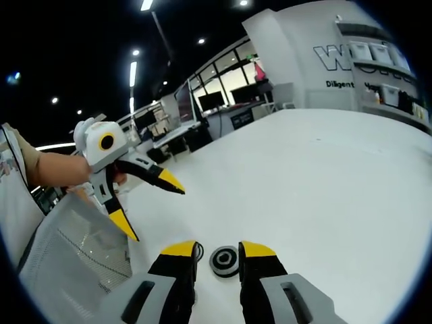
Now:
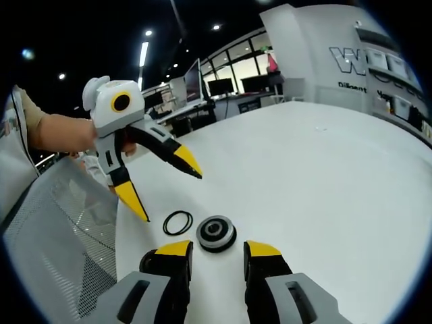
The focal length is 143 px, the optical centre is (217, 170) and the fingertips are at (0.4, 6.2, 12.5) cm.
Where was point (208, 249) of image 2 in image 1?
[220, 275]
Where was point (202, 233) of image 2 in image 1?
[214, 262]
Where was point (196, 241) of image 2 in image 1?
[209, 268]
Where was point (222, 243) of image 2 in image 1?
[233, 269]
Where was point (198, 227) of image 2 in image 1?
[211, 256]
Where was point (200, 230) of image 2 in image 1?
[212, 259]
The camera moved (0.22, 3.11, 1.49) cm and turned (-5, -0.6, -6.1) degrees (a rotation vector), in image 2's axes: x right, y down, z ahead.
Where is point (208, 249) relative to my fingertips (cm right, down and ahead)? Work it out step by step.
In image 1: (220, 275)
Lens distortion: too large to triangulate
Depth by eye ≈ 13.9 cm
Right of the camera ≈ -1.1 cm
Down from the camera ≈ 8.6 cm
Offset = (right, down, depth) − fingertips = (-1.1, 8.6, 13.9) − (0.4, 6.2, 12.5) = (-1.5, 2.4, 1.4) cm
Between the fingers? no
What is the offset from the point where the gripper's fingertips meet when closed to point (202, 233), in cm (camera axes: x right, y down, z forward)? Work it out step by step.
In image 1: (214, 262)
Lens distortion: too large to triangulate
Depth by eye ≈ 14.4 cm
Right of the camera ≈ -1.6 cm
Down from the camera ≈ 6.8 cm
Offset = (right, down, depth) − fingertips = (-1.6, 6.8, 14.4) − (0.4, 6.2, 12.5) = (-2.0, 0.6, 1.9) cm
Between the fingers? no
